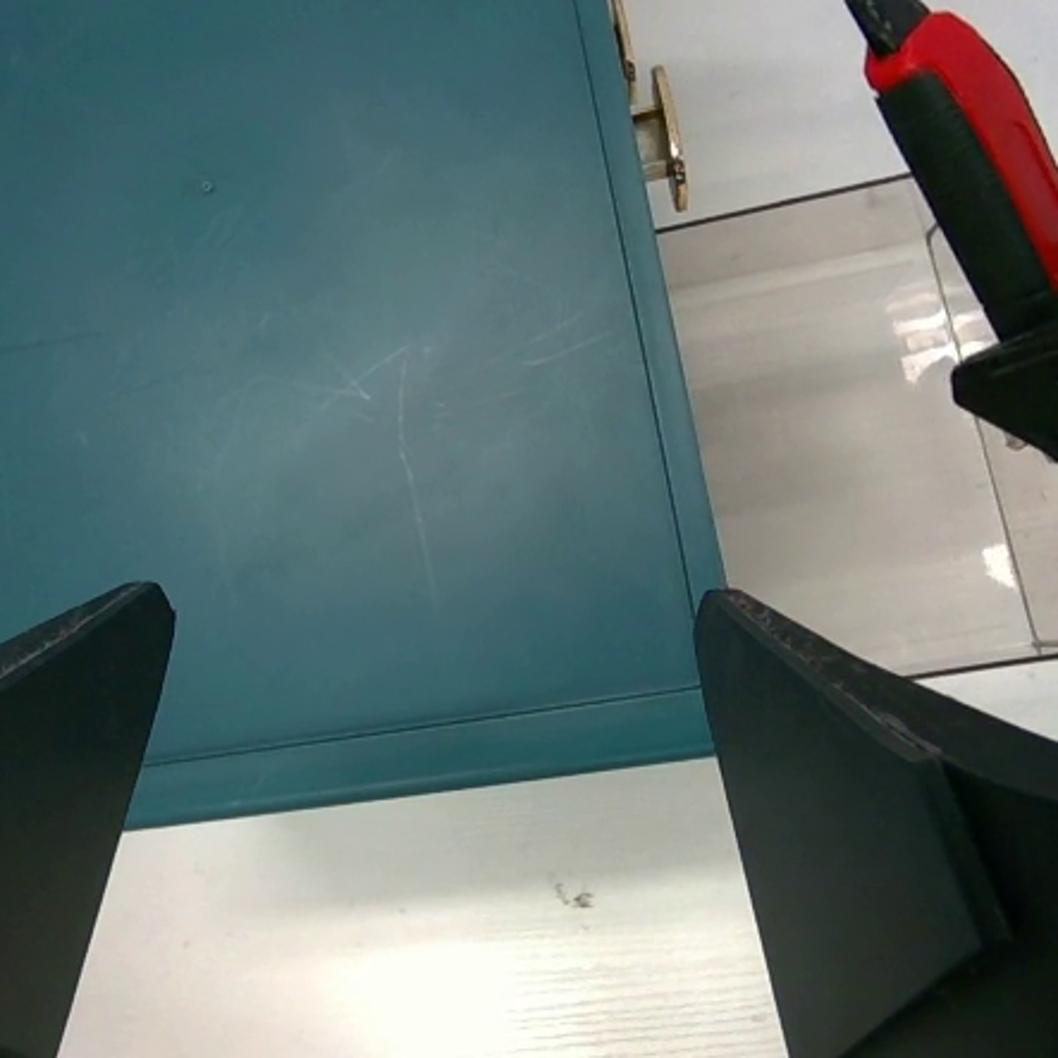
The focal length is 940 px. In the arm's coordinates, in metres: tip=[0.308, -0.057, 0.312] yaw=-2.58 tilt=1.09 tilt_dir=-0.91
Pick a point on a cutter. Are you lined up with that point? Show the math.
Cutter: at (977, 139)
Going straight down, the gripper lands at: (499, 632)
Gap right in the image ≈ 0.106 m
Gap up in the image ≈ 0.102 m
Image right, in the arm's axes = (cos(yaw), sin(yaw)) = (cos(-2.58), sin(-2.58)) = (-0.846, -0.533)
Image up, in the arm's axes = (-sin(yaw), cos(yaw)) = (0.533, -0.846)
Move = gap right × image right + gap up × image up = 0.106 × (-0.846, -0.533) + 0.102 × (0.533, -0.846) = (-0.035, -0.143) m
New position = tip + move = (0.308, -0.057) + (-0.035, -0.143) = (0.273, -0.200) m
Distance to move = √((-0.035)² + (-0.143)²) = 0.147 m
Lined up (within 0.02 m)? 0.147 ≥ 0.02, so no
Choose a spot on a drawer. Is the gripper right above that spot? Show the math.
Drawer: at (858, 462)
Going straight down, the gripper lands at: (499, 632)
Gap right in the image ≈ 0.131 m
Gap up in the image ≈ 0.090 m
Image right, in the arm's axes = (cos(yaw), sin(yaw)) = (cos(-2.58), sin(-2.58)) = (-0.846, -0.533)
Image up, in the arm's axes = (-sin(yaw), cos(yaw)) = (0.533, -0.846)
Move = gap right × image right + gap up × image up = 0.131 × (-0.846, -0.533) + 0.090 × (0.533, -0.846) = (-0.063, -0.146) m
New position = tip + move = (0.308, -0.057) + (-0.063, -0.146) = (0.245, -0.203) m
Distance to move = √((-0.063)² + (-0.146)²) = 0.159 m
Lined up (within 0.02 m)? 0.159 ≥ 0.02, so no
